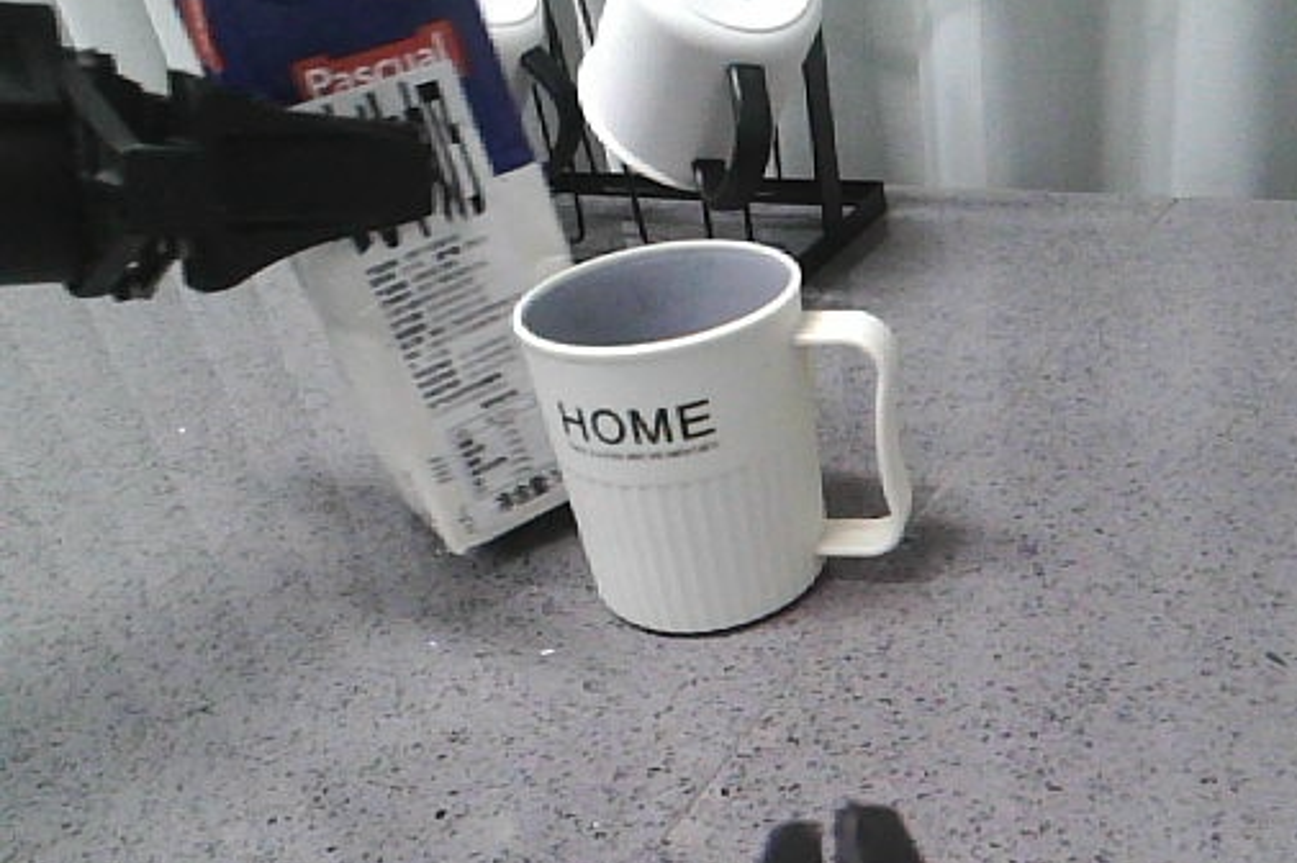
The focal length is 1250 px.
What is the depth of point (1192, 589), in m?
0.365
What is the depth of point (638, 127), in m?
0.548
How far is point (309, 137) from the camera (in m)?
0.330
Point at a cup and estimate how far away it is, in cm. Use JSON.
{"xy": [671, 348], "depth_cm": 31.9}
